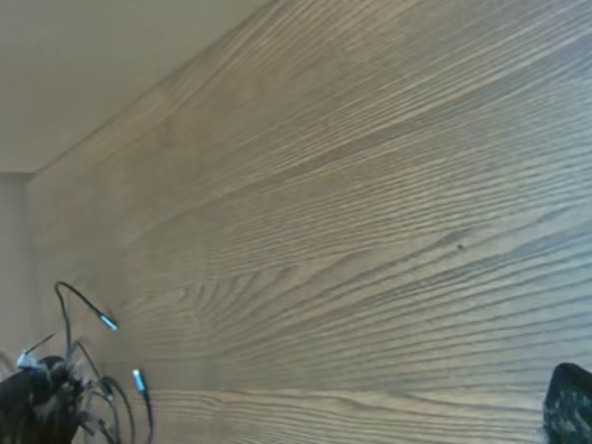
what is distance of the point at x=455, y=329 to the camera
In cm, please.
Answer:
37.9 centimetres.
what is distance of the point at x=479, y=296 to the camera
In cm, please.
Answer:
36.4 centimetres.
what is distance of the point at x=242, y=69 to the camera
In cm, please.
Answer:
52.6 centimetres.
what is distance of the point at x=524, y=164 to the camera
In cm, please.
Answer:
33.5 centimetres.
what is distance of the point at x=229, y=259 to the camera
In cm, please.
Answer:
56.0 centimetres.
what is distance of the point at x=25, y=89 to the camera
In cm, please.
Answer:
59.3 centimetres.
